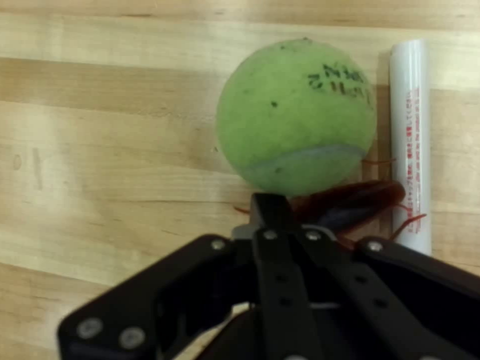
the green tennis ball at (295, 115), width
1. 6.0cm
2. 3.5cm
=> 1
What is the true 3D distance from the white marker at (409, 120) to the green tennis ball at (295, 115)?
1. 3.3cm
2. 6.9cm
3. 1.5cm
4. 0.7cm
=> 2
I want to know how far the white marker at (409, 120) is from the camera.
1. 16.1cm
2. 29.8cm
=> 1
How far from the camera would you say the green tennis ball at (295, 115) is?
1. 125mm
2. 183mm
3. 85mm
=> 1
